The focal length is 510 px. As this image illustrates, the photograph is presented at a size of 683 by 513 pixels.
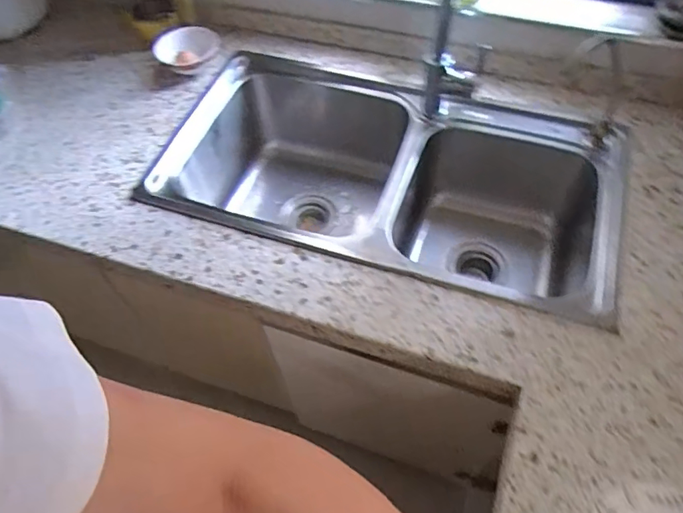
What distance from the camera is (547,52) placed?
89.4 centimetres

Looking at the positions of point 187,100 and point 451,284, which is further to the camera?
point 187,100

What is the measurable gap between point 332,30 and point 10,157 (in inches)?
24.78

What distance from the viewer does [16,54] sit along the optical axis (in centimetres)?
99.7

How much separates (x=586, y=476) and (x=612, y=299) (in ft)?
0.79

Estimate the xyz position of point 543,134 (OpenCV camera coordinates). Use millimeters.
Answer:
(347, -209, 876)

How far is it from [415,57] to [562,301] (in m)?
0.53

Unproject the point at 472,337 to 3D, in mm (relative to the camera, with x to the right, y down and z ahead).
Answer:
(171, 106, 665)

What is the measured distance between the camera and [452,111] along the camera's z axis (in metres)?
0.90

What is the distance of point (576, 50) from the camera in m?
0.88

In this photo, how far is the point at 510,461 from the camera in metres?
0.59

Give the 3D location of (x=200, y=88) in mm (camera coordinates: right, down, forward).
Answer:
(-262, -311, 945)

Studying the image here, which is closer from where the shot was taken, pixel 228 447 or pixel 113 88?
pixel 228 447

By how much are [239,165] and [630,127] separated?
72.7 cm

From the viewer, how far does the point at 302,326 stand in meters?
0.72

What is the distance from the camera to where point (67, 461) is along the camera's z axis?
211mm

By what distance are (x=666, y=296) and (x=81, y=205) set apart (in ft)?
2.88

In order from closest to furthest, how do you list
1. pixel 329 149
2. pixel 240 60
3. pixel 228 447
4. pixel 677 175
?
pixel 228 447 → pixel 677 175 → pixel 240 60 → pixel 329 149

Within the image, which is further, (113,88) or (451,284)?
(113,88)

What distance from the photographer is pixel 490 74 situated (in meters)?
0.93

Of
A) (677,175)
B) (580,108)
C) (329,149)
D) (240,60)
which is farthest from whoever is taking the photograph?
(329,149)

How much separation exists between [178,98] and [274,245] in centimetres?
38.4

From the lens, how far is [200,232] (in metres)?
0.78
